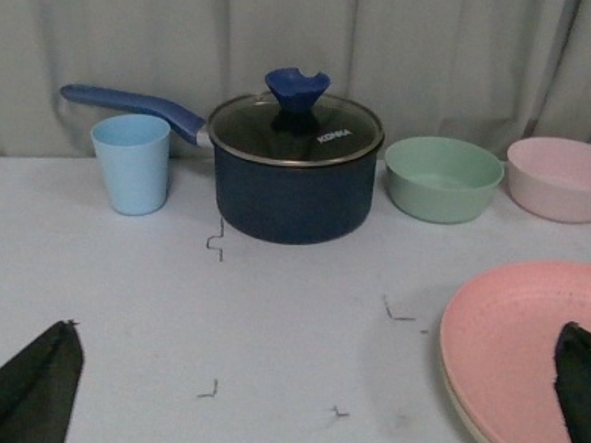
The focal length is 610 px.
[INFO] fingertips to the pink plate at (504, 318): 16 inches
